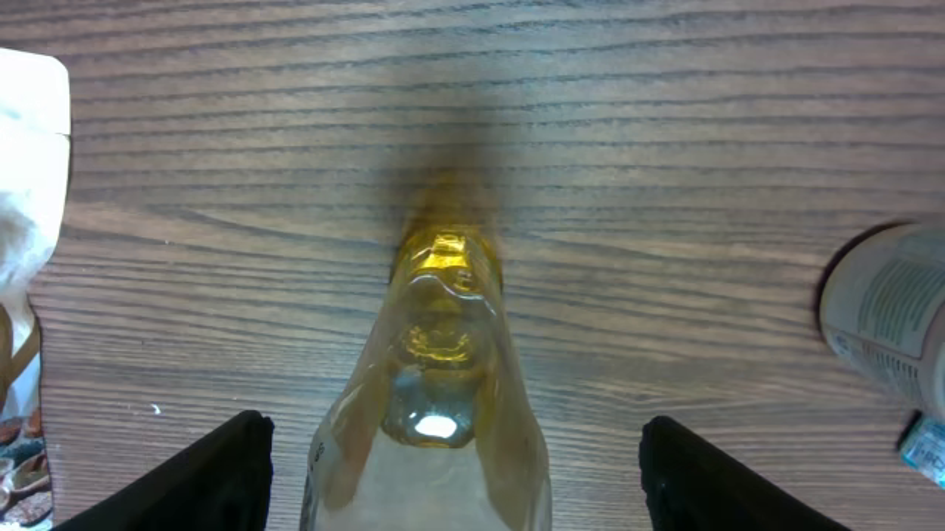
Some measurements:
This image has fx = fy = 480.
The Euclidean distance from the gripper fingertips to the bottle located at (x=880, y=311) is 16.9 centimeters.
